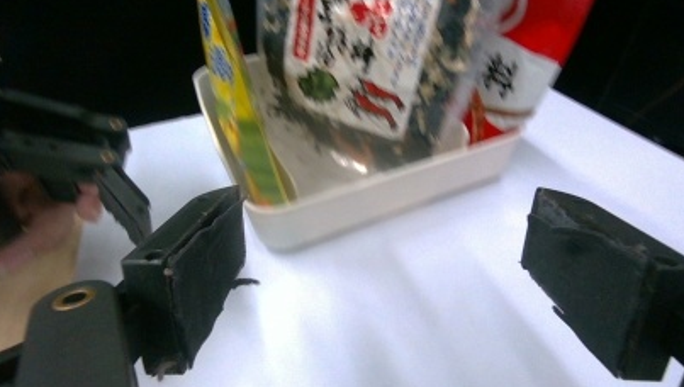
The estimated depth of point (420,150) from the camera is 262 millimeters.
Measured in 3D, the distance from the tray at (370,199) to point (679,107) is 1350 millimeters.
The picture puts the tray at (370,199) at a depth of 253 millimeters.
